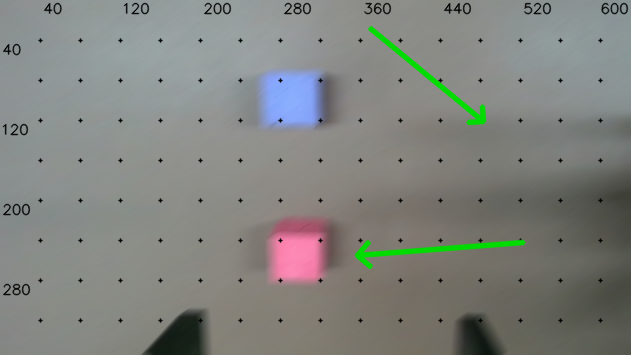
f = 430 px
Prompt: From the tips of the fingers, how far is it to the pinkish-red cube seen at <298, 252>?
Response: 35.8 centimetres

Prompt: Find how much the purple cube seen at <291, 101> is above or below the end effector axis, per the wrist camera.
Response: Up by 11.9 centimetres

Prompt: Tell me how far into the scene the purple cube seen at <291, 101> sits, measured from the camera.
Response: 47.9 centimetres

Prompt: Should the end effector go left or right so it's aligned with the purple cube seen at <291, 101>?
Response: Left

